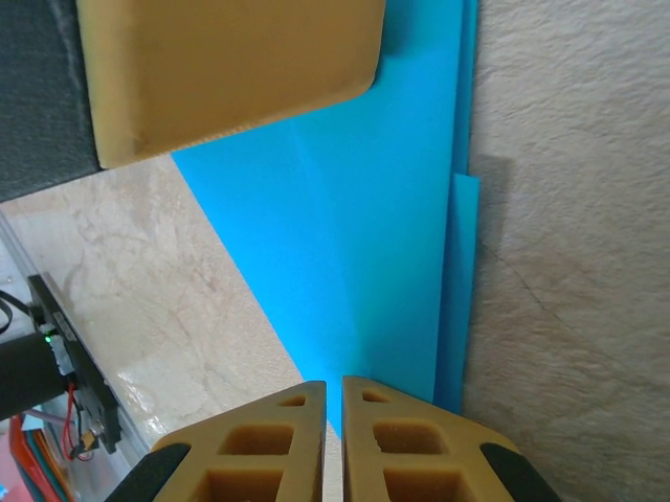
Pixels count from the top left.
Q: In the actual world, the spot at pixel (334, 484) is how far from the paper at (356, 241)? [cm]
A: 8.4 cm
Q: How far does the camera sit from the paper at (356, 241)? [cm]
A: 8.5 cm
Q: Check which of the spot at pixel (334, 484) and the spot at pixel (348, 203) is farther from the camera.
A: the spot at pixel (334, 484)
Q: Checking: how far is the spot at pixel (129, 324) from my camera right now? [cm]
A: 23.6 cm
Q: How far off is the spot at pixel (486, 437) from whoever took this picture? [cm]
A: 6.5 cm
